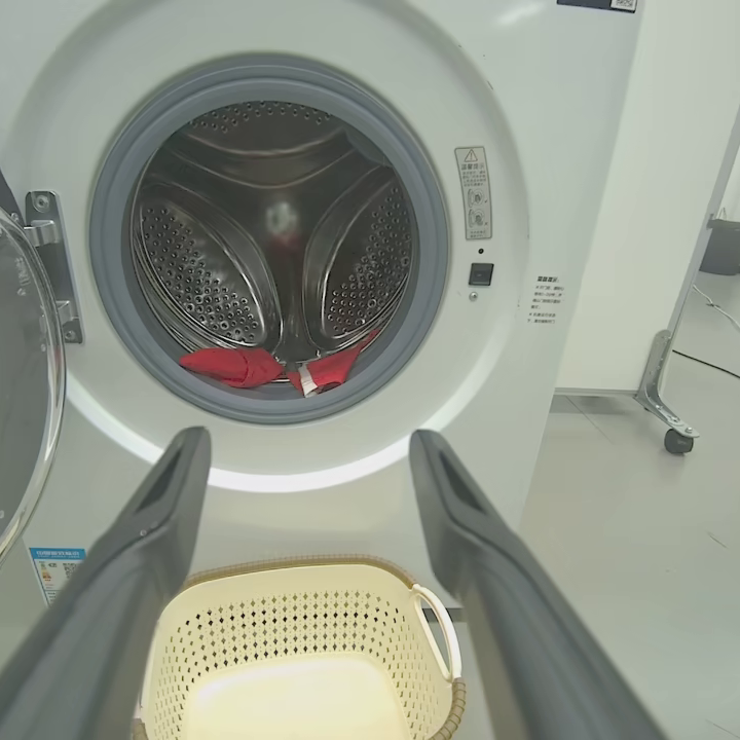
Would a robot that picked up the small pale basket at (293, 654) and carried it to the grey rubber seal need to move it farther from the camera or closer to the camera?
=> Closer
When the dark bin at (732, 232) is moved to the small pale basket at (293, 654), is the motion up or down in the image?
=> Down
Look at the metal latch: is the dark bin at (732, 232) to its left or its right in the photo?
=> Right
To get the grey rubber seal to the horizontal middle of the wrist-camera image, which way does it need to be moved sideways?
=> Right
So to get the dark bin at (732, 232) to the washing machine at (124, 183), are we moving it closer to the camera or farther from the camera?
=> Closer
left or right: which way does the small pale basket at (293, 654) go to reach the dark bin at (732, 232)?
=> Right
